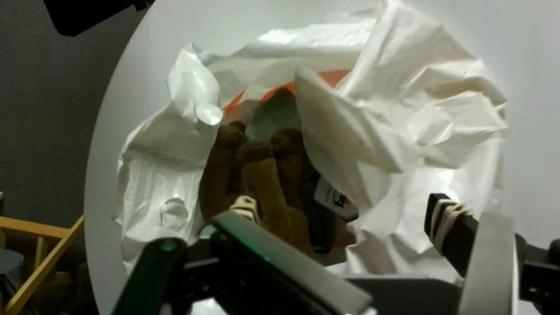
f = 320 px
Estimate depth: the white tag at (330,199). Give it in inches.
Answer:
Approx. 12.0 in.
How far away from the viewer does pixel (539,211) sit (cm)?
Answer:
Approx. 31.0 cm.
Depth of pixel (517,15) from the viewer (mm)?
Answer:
Approx. 279 mm.
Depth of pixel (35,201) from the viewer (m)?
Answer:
Approx. 1.812 m.
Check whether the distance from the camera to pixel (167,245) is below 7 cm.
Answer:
No.
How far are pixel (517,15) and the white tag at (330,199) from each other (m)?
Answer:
Approx. 0.228 m.
